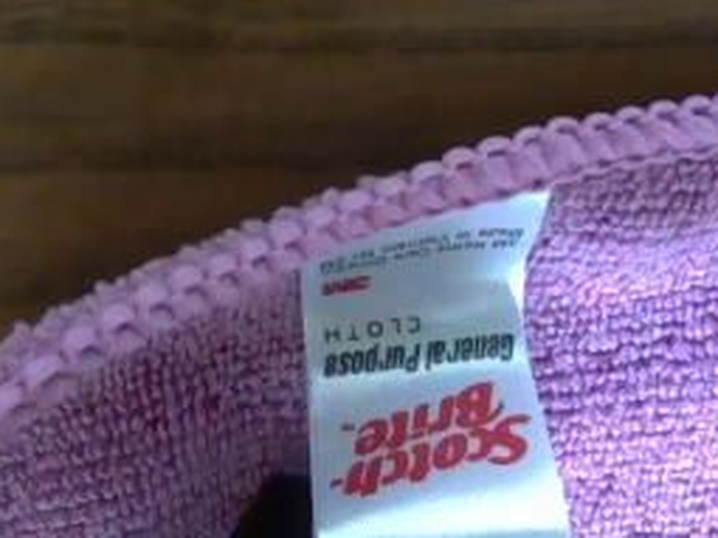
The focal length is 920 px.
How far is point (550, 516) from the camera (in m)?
0.081
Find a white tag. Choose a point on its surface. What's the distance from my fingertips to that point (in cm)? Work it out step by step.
Where the fingertips would meet: pixel (305, 521), depth ~ 9.5 cm
White tag: pixel (435, 466), depth ~ 8.0 cm
Forward = object depth - fingertip depth = 8.0 - 9.5 = -1.5 cm
Right of the fingertips ~ 1.2 cm
Down from the fingertips ~ -1.0 cm
Straight-line distance = sqrt(forward**2 + right**2 + down**2) = sqrt((-1.5)**2 + 1.2**2 + (-1.0)**2) = 2.2 cm
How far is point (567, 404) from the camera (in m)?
0.091
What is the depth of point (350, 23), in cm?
8.0
